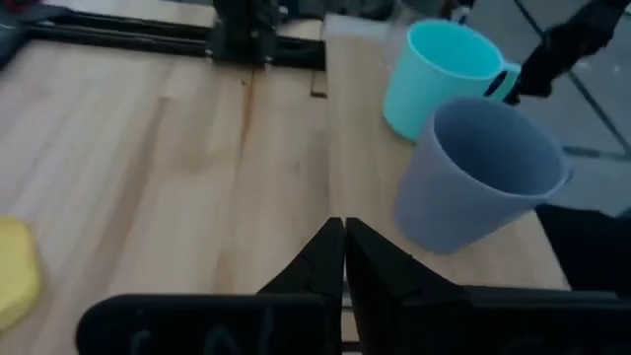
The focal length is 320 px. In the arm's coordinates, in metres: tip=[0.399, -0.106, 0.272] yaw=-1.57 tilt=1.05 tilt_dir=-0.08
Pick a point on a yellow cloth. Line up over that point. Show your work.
Yellow cloth: at (21, 282)
Where the gripper would land: below the image
Offset right in the image ≈ -0.275 m
Offset up in the image ≈ 0.069 m
Image right, in the arm's axes = (cos(yaw), sin(yaw)) = (cos(-1.57), sin(-1.57)) = (0.001, -1.000)
Image up, in the arm's axes = (-sin(yaw), cos(yaw)) = (1.000, 0.001)
Move = offset right · image right + offset up · image up = -0.275 · (0.001, -1.000) + 0.069 · (1.000, 0.001) = (0.069, 0.275) m
New position = tip + move = (0.399, -0.106) + (0.069, 0.275) = (0.468, 0.169) m
Length of the move = √(0.069² + 0.275²) = 0.284 m
Lined up to begin with (within 0.02 m)? 0.284 ≥ 0.02, so no
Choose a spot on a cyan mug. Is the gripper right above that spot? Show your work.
Cyan mug: at (448, 75)
Where the gripper would land: below the image
Offset right in the image ≈ 0.099 m
Offset up in the image ≈ 0.172 m
Image right, in the arm's axes = (cos(yaw), sin(yaw)) = (cos(-1.57), sin(-1.57)) = (0.001, -1.000)
Image up, in the arm's axes = (-sin(yaw), cos(yaw)) = (1.000, 0.001)
Move = offset right · image right + offset up · image up = 0.099 · (0.001, -1.000) + 0.172 · (1.000, 0.001) = (0.172, -0.099) m
New position = tip + move = (0.399, -0.106) + (0.172, -0.099) = (0.571, -0.205) m
Length of the move = √(0.172² + (-0.099)²) = 0.198 m
Lined up (within 0.02 m)? 0.198 ≥ 0.02, so no
